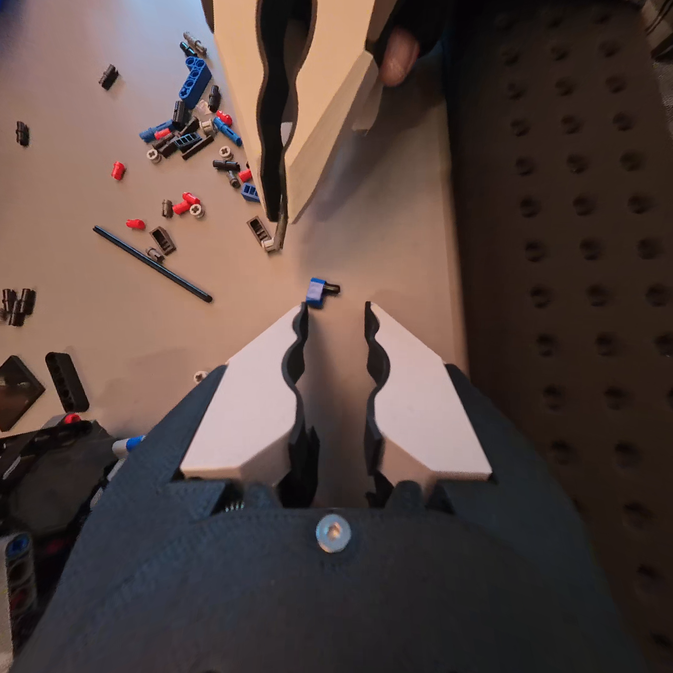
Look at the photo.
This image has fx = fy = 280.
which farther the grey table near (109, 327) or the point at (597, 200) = grey table near (109, 327)
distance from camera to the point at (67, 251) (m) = 0.184
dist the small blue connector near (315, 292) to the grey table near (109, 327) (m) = 0.129
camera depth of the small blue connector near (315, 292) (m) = 0.153
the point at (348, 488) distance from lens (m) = 0.141
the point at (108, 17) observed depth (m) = 0.215
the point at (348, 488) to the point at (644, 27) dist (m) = 0.278
